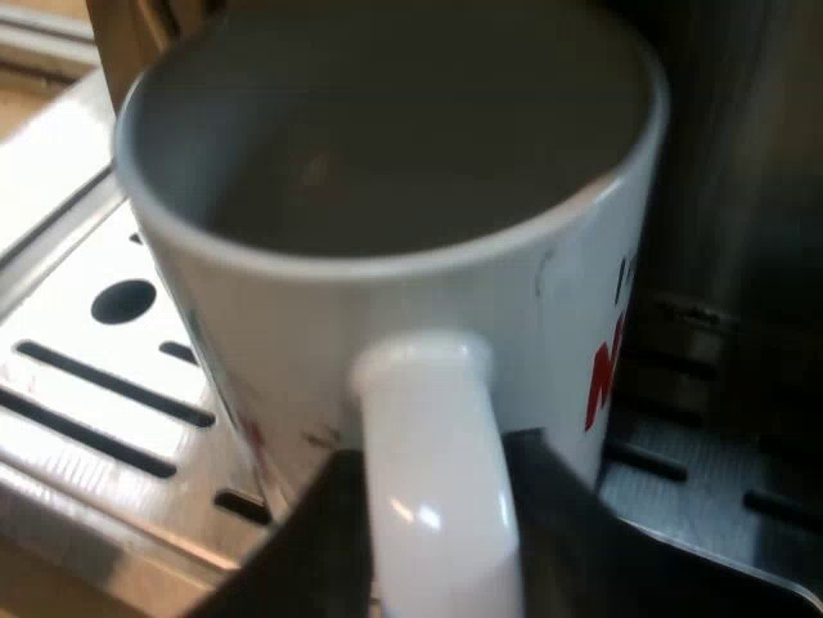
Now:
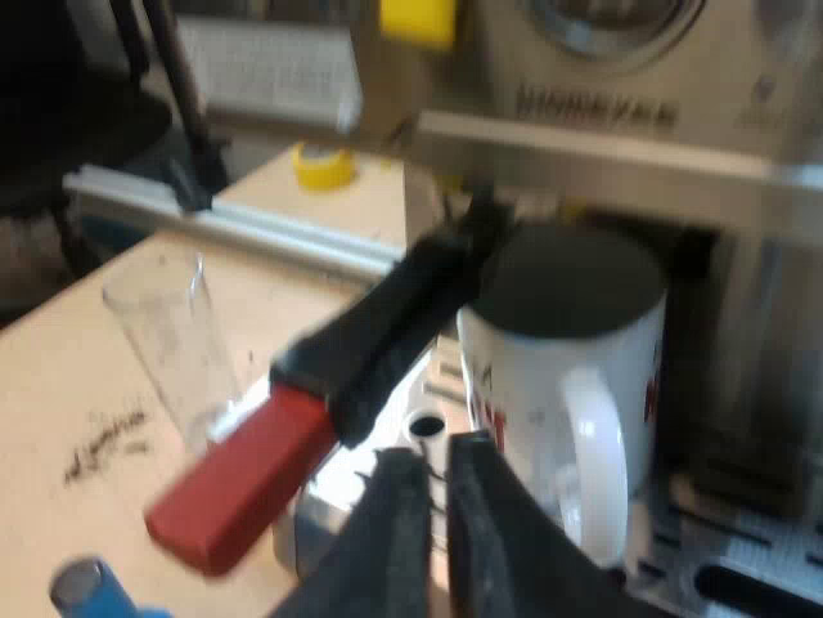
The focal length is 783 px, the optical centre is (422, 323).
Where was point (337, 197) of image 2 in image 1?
out of view
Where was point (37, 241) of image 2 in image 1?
out of view
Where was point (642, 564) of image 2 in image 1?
hidden
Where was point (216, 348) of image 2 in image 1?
out of view
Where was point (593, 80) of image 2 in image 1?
out of view
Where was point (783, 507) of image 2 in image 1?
[708, 412]
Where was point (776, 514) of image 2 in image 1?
[696, 424]
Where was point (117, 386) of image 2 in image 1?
out of view
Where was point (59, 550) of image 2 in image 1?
out of view
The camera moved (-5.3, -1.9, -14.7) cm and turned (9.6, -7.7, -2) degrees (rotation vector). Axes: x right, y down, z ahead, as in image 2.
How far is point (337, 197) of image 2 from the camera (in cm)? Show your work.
Same point in image 1: out of view, so can't triangulate
Depth ≈ 70.7 cm
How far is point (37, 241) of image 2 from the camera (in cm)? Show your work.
Same point in image 1: out of view, so can't triangulate
Depth ≈ 155.2 cm
